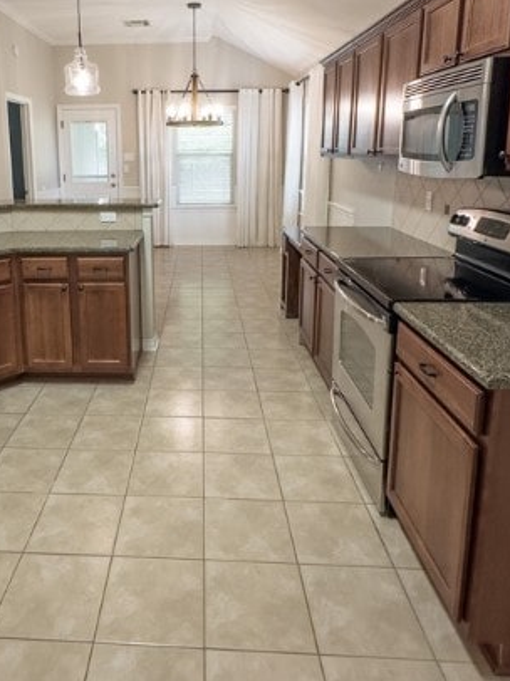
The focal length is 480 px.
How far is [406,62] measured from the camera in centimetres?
256

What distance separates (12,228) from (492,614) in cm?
313

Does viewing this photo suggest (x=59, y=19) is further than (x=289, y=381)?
Yes

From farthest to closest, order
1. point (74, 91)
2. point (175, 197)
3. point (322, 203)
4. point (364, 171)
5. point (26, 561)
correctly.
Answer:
point (175, 197), point (322, 203), point (364, 171), point (74, 91), point (26, 561)

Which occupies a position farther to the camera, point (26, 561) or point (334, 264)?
point (334, 264)

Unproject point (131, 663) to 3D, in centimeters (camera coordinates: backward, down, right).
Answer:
(-164, 94, -40)

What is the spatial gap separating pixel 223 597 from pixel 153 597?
241mm

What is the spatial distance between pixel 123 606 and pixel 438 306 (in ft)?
5.06

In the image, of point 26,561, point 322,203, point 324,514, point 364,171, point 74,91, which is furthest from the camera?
point 322,203

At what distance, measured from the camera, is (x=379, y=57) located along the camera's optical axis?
2.90 metres

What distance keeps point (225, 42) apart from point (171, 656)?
6.47m

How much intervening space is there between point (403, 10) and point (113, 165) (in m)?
4.66

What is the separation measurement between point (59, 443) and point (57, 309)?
2.76 feet

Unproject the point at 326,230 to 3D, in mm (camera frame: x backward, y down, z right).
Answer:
(-3633, -848, 494)

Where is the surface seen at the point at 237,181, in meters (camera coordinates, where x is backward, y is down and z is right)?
(-6.56, -2.26, -0.27)

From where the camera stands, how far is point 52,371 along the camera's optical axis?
121 inches

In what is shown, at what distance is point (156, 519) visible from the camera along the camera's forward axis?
2.17 meters

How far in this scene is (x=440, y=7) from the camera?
219 cm

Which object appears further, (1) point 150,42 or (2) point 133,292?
(1) point 150,42

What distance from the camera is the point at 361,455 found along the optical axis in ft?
8.07

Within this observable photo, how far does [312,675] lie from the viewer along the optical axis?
1.71m

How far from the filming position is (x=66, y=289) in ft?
9.47

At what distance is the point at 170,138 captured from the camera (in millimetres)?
6180
